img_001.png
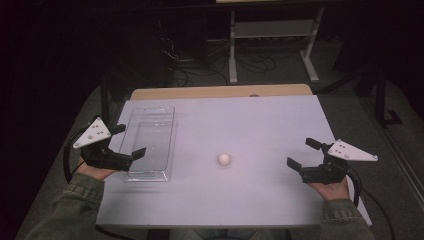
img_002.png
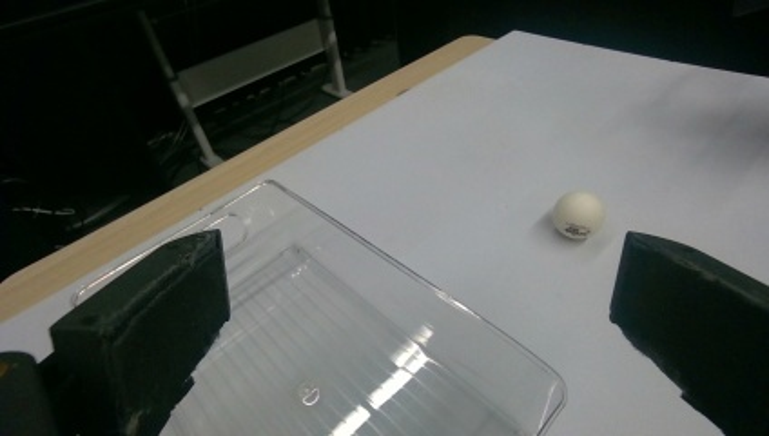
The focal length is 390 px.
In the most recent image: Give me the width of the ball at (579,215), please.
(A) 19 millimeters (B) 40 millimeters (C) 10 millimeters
(B)
